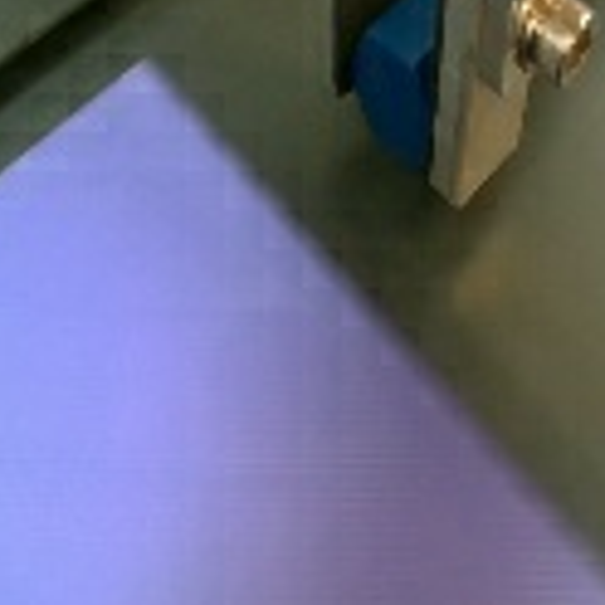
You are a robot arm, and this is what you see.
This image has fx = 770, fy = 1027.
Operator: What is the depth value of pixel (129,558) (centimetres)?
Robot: 6.8 cm
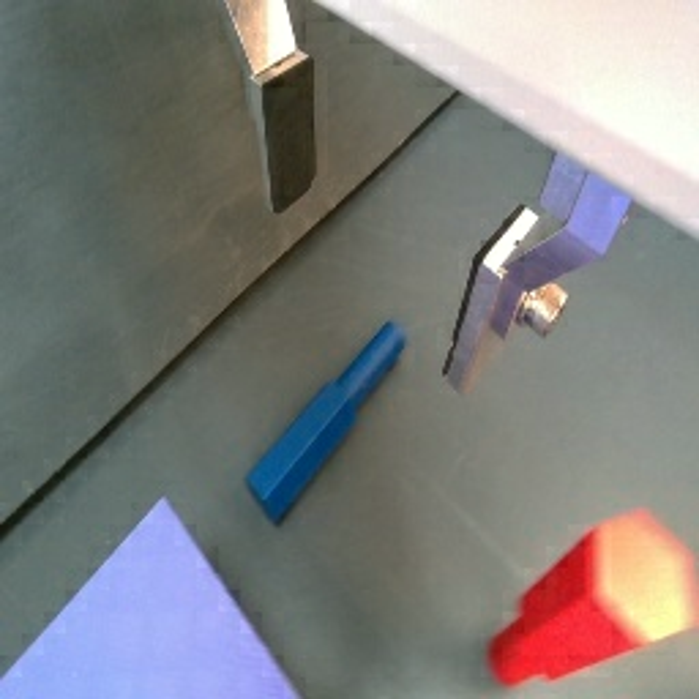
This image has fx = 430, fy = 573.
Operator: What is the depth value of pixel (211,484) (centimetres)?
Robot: 21.1 cm
